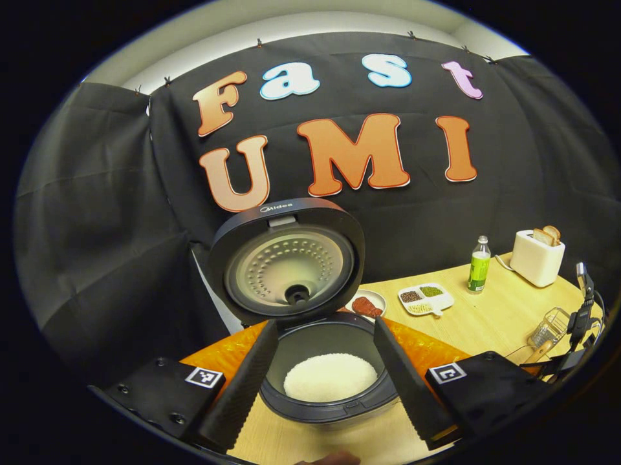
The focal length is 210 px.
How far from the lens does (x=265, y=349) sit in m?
0.11

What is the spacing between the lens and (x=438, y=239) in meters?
0.68

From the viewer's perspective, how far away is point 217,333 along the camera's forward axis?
1034 mm

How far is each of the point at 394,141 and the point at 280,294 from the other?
0.65 m

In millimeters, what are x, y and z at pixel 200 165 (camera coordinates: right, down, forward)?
(-497, -348, 798)

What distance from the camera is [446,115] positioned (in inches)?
21.31

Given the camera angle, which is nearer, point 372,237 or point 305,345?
point 305,345

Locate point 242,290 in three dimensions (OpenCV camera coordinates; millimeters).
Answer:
(-110, 107, 312)

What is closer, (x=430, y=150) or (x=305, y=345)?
(x=305, y=345)

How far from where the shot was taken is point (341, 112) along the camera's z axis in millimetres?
616

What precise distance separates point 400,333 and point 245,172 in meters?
0.81

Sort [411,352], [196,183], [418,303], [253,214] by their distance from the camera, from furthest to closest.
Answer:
[196,183]
[418,303]
[253,214]
[411,352]

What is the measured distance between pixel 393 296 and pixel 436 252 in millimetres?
273

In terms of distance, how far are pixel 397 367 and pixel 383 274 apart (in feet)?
2.46

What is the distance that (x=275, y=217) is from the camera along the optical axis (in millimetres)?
234

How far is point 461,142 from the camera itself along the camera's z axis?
0.56 m

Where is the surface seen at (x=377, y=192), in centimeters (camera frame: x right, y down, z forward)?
(23.5, -16.3, 69.2)

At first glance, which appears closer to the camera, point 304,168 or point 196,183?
point 304,168

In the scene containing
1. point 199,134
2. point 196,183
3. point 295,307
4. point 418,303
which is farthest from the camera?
point 196,183

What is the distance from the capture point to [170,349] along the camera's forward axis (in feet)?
2.01

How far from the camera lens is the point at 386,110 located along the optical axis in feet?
1.92

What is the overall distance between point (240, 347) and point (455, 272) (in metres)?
0.83

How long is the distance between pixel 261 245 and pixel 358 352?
0.31m
